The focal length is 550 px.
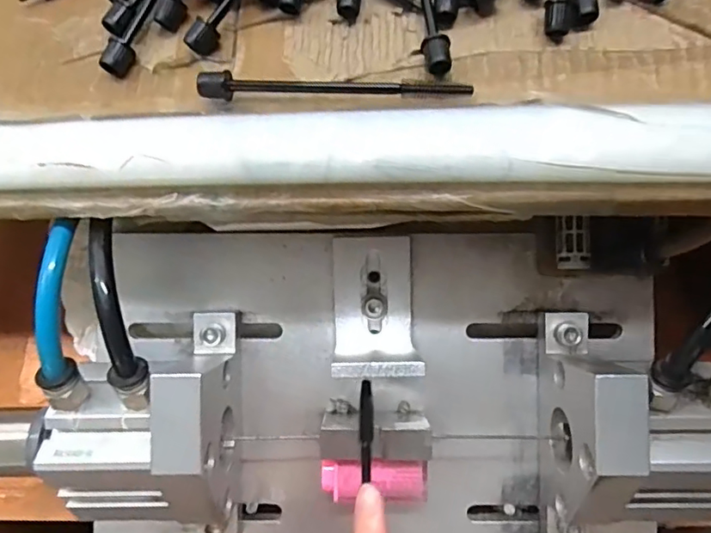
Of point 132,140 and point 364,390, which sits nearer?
point 132,140

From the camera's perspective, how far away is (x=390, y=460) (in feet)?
0.793

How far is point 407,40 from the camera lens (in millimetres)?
217

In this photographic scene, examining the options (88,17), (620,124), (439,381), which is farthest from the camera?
(439,381)

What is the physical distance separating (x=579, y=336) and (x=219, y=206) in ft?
0.563

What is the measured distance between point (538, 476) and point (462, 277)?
0.104 m

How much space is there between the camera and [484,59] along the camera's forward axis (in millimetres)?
210

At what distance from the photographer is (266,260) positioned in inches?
10.86

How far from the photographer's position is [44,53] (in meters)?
0.225

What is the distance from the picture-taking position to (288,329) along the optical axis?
0.273 metres

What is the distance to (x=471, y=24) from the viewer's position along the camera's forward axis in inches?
8.48

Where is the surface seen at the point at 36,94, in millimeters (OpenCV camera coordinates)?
(-128, -68, 219)

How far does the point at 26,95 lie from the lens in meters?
0.219

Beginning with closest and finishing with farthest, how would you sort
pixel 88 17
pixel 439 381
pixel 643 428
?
pixel 643 428 < pixel 88 17 < pixel 439 381

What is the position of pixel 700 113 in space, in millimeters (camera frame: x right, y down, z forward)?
(115, -51, 182)

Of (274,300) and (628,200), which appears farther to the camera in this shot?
(274,300)

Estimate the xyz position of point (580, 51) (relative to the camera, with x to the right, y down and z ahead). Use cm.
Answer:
(8.5, -8.2, 20.8)

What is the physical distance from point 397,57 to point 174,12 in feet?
0.302

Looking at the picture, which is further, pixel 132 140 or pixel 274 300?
pixel 274 300

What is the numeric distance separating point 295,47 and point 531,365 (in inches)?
7.21

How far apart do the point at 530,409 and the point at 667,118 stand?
5.86 inches

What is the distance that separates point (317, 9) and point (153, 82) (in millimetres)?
72

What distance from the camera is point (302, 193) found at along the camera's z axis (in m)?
0.196
